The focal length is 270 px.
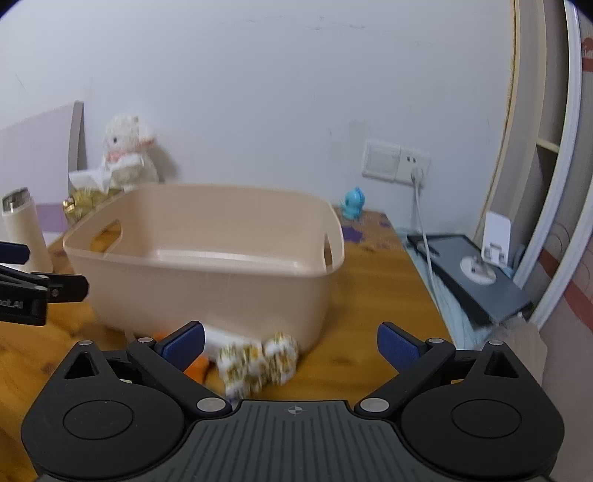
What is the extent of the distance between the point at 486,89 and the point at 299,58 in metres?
0.483

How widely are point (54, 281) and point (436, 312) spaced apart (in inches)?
17.13

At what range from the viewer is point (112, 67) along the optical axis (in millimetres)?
478

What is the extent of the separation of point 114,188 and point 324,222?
470 mm

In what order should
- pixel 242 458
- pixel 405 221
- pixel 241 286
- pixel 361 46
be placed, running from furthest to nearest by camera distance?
pixel 405 221, pixel 361 46, pixel 241 286, pixel 242 458

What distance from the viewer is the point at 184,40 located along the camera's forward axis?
0.462 meters

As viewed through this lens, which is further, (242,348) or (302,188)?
(302,188)

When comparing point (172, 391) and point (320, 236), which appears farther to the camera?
point (320, 236)

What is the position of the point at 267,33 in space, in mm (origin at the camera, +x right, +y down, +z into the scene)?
(-56, -504, 462)

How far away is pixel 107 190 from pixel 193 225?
267 millimetres

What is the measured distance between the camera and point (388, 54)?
0.474m

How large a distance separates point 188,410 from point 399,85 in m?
0.688

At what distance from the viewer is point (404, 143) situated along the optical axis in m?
0.588

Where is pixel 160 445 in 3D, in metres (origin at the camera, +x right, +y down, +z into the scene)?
(-0.026, 0.036, 0.041)

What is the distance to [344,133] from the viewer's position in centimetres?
58.7

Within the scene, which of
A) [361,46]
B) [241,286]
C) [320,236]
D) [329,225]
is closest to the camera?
[241,286]

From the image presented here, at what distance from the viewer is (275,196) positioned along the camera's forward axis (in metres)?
0.379

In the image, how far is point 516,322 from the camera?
42.6 centimetres

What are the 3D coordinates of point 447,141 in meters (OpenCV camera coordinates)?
(0.387, -0.298, 0.574)

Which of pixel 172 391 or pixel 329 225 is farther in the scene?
pixel 329 225

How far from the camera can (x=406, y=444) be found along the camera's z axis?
44 mm

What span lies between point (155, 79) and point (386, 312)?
708mm

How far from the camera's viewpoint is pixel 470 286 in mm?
494
